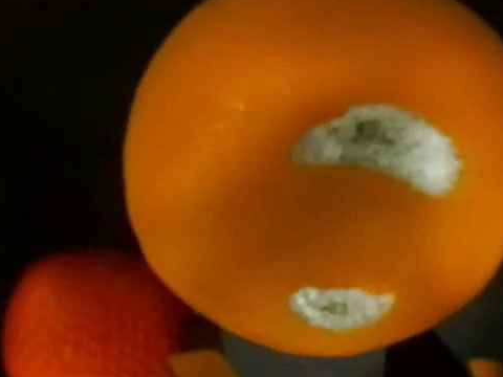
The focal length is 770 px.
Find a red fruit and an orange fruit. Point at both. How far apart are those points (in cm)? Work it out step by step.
Red fruit: at (81, 333), depth ≈ 16.5 cm
Orange fruit: at (249, 192), depth ≈ 12.4 cm
Difference in the image plane ≈ 4.2 cm
Depth difference = 16.5 - 12.4 = 4.1 cm
Total distance = √(difference in the image plane² + depth difference²) = √(4.2² + 4.1²) = 5.9 cm
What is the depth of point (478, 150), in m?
0.120
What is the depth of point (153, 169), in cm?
13.0
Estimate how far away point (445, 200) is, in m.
0.121
